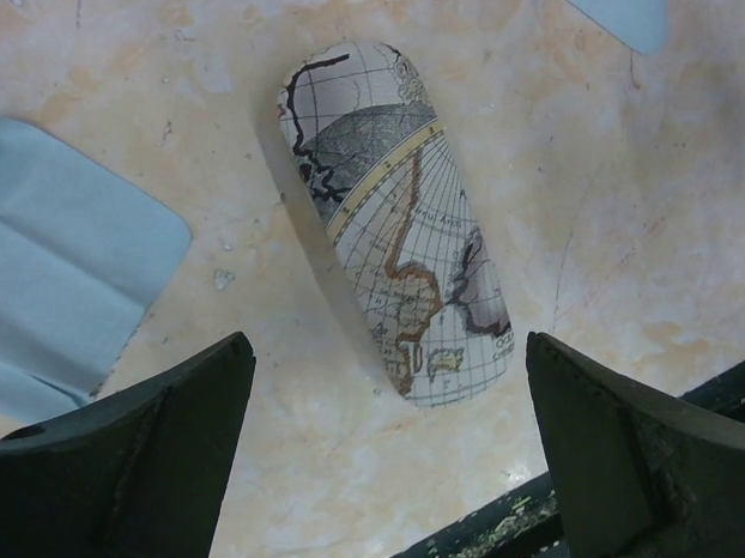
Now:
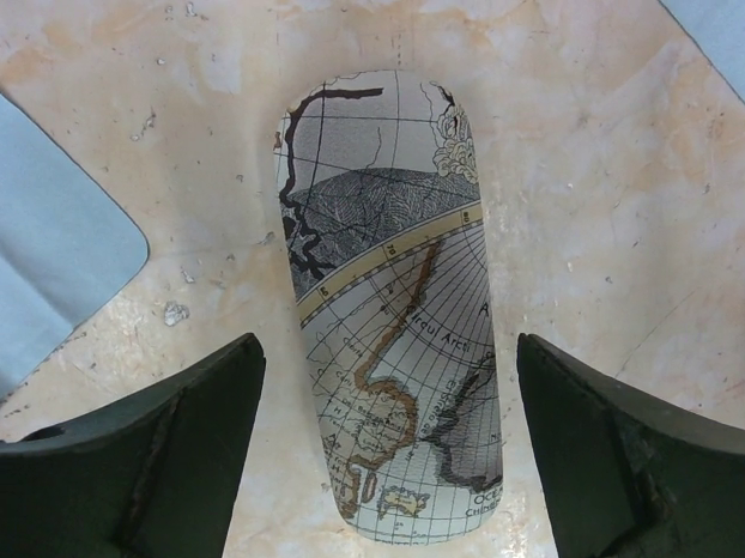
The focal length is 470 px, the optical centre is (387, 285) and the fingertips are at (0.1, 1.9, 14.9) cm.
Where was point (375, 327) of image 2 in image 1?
[390, 226]
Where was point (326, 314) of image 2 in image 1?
[352, 227]
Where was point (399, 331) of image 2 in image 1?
[408, 223]
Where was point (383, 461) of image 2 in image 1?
[423, 331]
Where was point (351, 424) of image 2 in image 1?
[391, 309]
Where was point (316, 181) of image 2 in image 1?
[320, 130]
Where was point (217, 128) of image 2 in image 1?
[221, 122]
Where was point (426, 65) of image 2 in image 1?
[366, 39]
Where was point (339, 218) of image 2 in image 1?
[344, 152]
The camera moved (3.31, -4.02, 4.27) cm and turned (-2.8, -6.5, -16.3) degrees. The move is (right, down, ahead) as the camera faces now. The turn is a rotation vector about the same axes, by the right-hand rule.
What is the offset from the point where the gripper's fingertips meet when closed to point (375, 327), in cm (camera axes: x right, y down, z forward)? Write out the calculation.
In image 1: (390, 226)
Lens distortion: small
With the camera's turn undone = (390, 226) rotated by (2.8, 6.5, 16.3) degrees = (463, 213)
Disparity in y = 213 - 327 = -114 px
Pixels from centre = 213 - 285 = -72 px
Depth = (focal length * move down - pixels from centre * move ahead) / disparity = (470 * (-4.02) - (-72) * 4.27) / (-114) = (-1889.4 - (-307.44)) / (-114) = -1581.96 / (-114) = 13.9 cm
Right of the camera = (x - centre x) * depth / focal length = (375 - 387) * 13.9 / 470 = -0.4 cm
Down from the camera = (y - centre y) * depth / focal length = (327 - 285) * 13.9 / 470 = 1.2 cm
Offset = (right, down, depth) - fingertips = (-0.4, 1.2, 13.9) - (0.1, 1.9, 14.9) = (-0.5, -0.7, -1.0) cm
Between the fingers? maybe
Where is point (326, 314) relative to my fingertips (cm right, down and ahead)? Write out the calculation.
In image 1: (352, 227)
Lens distortion: small
With the camera's turn undone = (352, 227) rotated by (2.8, 6.5, 16.3) degrees = (426, 204)
Disparity in y = 204 - 314 = -110 px
Pixels from centre = 204 - 285 = -81 px
Depth = (focal length * move down - pixels from centre * move ahead) / disparity = (470 * (-4.02) - (-81) * 4.27) / (-110) = (-1889.4 - (-345.87)) / (-110) = -1543.53 / (-110) = 14.0 cm
Right of the camera = (x - centre x) * depth / focal length = (326 - 387) * 14.0 / 470 = -1.8 cm
Down from the camera = (y - centre y) * depth / focal length = (314 - 285) * 14.0 / 470 = 0.9 cm
Offset = (right, down, depth) - fingertips = (-1.8, 0.9, 14.0) - (0.1, 1.9, 14.9) = (-1.9, -1.0, -0.9) cm
Between the fingers? maybe
